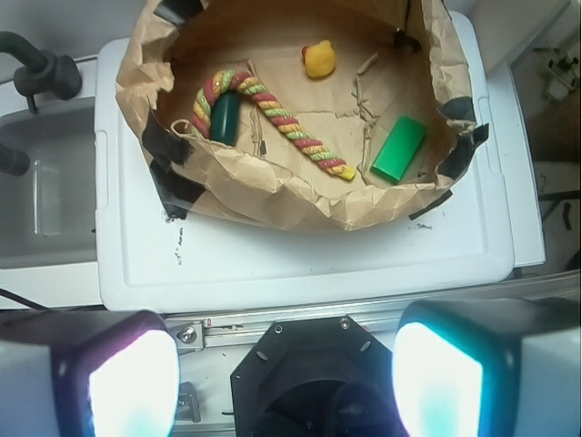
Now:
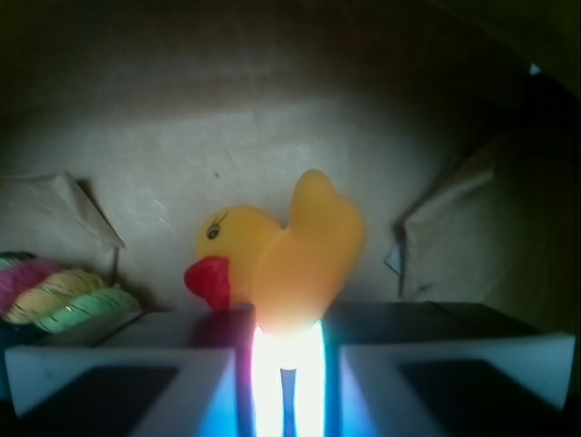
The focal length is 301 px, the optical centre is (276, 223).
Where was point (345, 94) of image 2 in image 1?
[336, 40]
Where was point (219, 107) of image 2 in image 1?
[296, 44]
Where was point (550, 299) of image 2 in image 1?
[418, 109]
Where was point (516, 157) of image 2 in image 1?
[397, 59]
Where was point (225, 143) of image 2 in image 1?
[298, 55]
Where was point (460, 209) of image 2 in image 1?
[378, 76]
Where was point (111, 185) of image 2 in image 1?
[260, 67]
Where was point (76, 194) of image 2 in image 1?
[252, 65]
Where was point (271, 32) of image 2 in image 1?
[313, 20]
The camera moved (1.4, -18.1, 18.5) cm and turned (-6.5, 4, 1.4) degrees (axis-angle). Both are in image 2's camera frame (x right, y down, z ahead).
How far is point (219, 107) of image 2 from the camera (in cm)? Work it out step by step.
Match in image 1: (296, 44)
Lens distortion: small
With the camera's turn undone = (296, 44) rotated by (6.5, -4, -1.4) degrees = (271, -6)
Parallax in y = -6 - 107 = -113 px
Pixels from centre = -6 - 223 = -229 px
Depth = (focal length × move down - pixels from centre × move ahead) / parallax = (301 × (-18.1) - (-229) × 18.5) / (-113) = (-5448.1 - (-4236.5)) / (-113) = -1211.6 / (-113) = 10.7 cm
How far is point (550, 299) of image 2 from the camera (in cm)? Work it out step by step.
Match in image 1: (418, 109)
Lens distortion: too large to triangulate
Depth by eye ≈ 10.5 cm
